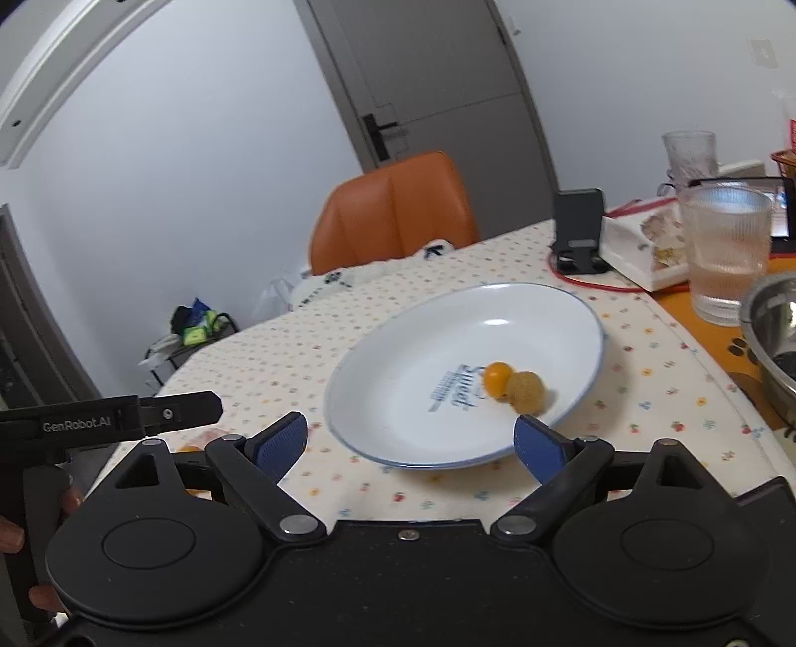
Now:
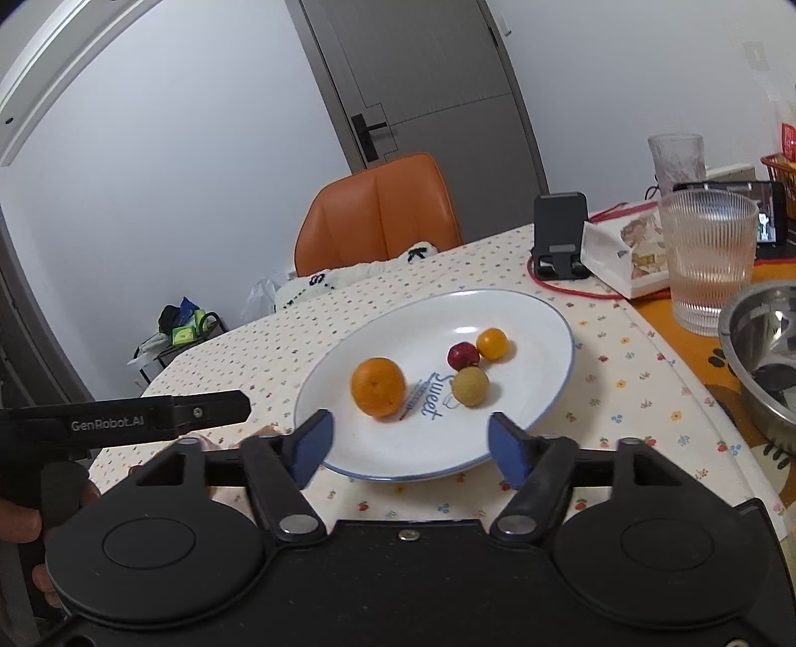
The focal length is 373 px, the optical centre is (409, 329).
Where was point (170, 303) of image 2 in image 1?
[182, 304]
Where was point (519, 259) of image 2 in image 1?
[539, 254]
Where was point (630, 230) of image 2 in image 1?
[648, 225]
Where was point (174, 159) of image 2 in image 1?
[184, 160]
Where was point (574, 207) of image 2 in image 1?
[592, 203]
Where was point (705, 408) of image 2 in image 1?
[728, 394]
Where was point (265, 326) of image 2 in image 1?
[283, 323]
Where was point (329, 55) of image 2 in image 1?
[338, 56]
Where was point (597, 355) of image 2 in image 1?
[622, 345]
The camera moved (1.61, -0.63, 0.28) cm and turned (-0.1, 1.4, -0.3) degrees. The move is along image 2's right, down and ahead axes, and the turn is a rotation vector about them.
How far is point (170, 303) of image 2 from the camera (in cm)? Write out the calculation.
In image 1: (182, 304)
Lens distortion: too large to triangulate
Depth by eye: about 188.0 cm
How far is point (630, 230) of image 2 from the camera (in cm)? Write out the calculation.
In image 1: (648, 225)
Lens distortion: too large to triangulate
Depth by eye: about 27.6 cm
